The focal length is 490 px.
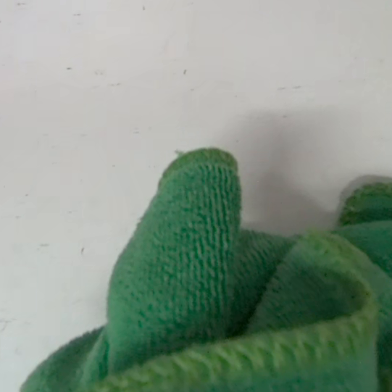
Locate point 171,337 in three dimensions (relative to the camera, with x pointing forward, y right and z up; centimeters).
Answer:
(8.0, -0.4, -2.0)

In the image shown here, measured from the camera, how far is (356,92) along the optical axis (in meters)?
0.150

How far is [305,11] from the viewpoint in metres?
0.158

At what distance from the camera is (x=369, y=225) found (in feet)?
0.402

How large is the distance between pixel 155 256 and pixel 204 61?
9.5cm

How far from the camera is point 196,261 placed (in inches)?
3.32

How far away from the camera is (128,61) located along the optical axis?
0.554 feet

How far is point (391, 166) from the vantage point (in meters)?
0.143

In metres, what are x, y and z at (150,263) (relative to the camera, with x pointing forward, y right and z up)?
(0.084, -0.008, -0.010)

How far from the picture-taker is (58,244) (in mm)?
158

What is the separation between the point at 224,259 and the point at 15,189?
4.22 inches

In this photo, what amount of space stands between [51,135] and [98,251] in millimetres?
44

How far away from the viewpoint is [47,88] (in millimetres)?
174

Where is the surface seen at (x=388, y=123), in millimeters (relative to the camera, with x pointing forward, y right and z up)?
(146, 55, 20)

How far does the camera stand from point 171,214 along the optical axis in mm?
89

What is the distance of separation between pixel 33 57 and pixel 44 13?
0.018 meters
